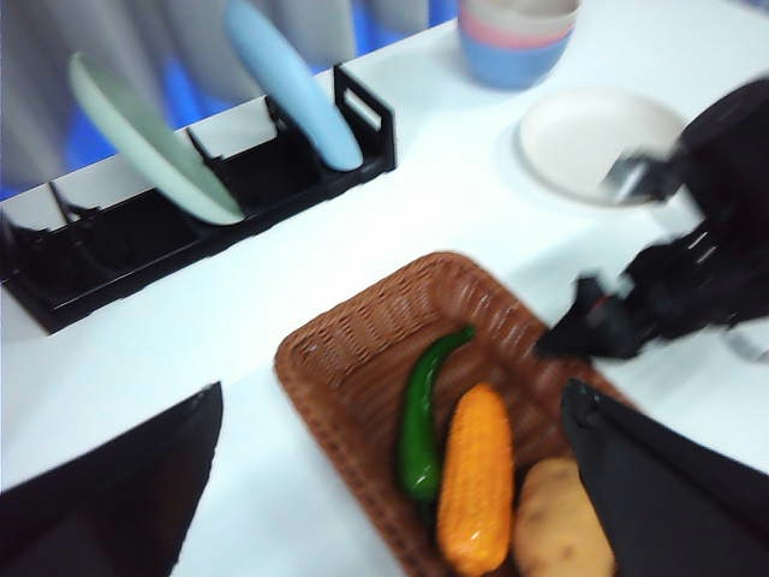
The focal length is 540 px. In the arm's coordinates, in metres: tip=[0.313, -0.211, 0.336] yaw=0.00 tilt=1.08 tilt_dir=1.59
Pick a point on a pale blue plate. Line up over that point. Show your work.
Pale blue plate: at (294, 83)
Where the gripper would land: below the image
Offset right in the image: about -0.090 m
Offset up in the image: about 0.382 m
Image right, in the arm's axes = (cos(yaw), sin(yaw)) = (cos(0.00), sin(0.00)) = (1.000, 0.000)
Image up, in the arm's axes = (-sin(yaw), cos(yaw)) = (0.000, 1.000)
Move = offset right * image right + offset up * image up = -0.090 * (1.000, 0.000) + 0.382 * (0.000, 1.000) = (-0.090, 0.382) m
Target = tip + move = (0.313, -0.211) + (-0.090, 0.382) = (0.223, 0.171) m
Length of the move = sqrt((-0.090)^2 + 0.382^2) = 0.392 m
Lined up to begin with (within 0.02 m)? 0.392 >= 0.02, so no
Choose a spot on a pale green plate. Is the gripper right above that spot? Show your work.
Pale green plate: at (138, 138)
Where the gripper would land: below the image
Offset right in the image: about -0.207 m
Offset up in the image: about 0.310 m
Image right, in the arm's axes = (cos(yaw), sin(yaw)) = (cos(0.00), sin(0.00)) = (1.000, 0.000)
Image up, in the arm's axes = (-sin(yaw), cos(yaw)) = (0.000, 1.000)
Move = offset right * image right + offset up * image up = -0.207 * (1.000, 0.000) + 0.310 * (0.000, 1.000) = (-0.207, 0.310) m
Target = tip + move = (0.313, -0.211) + (-0.207, 0.310) = (0.106, 0.099) m
Length of the move = sqrt((-0.207)^2 + 0.310^2) = 0.373 m
Lined up (within 0.02 m)? 0.373 >= 0.02, so no
